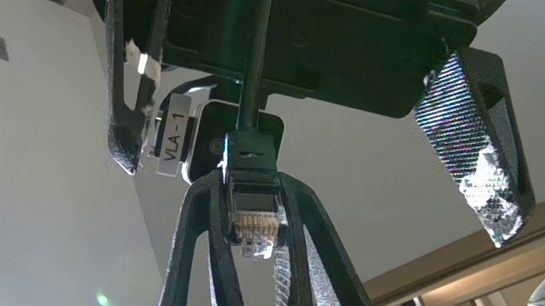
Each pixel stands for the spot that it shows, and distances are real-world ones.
distance the spot at pixel (449, 88) to the spot at pixel (47, 233): 1.9 meters
the spot at pixel (94, 202) camera depth: 2.1 meters
depth to the spot at pixel (47, 233): 1.8 meters
the spot at pixel (372, 186) → the spot at pixel (94, 202) length: 1.2 meters
